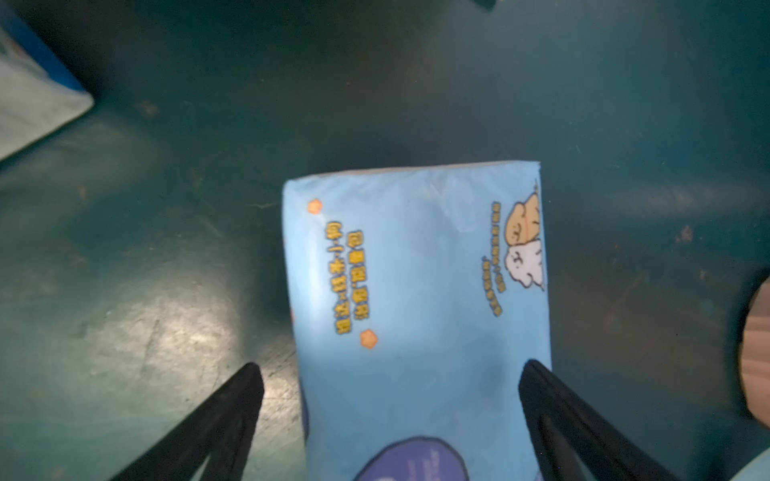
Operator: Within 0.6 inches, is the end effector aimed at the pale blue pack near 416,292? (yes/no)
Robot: No.
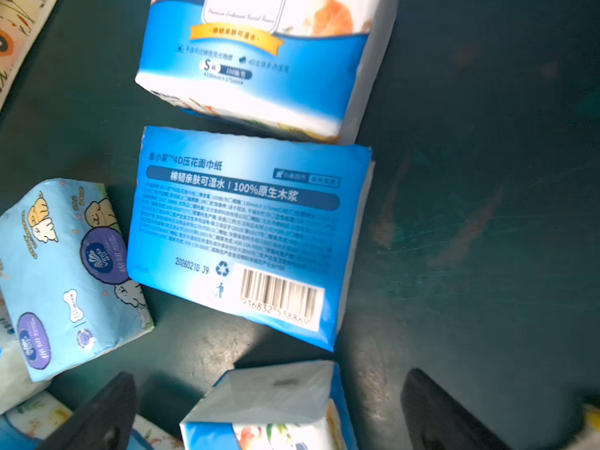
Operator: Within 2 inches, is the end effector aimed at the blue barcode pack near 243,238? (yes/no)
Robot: Yes.
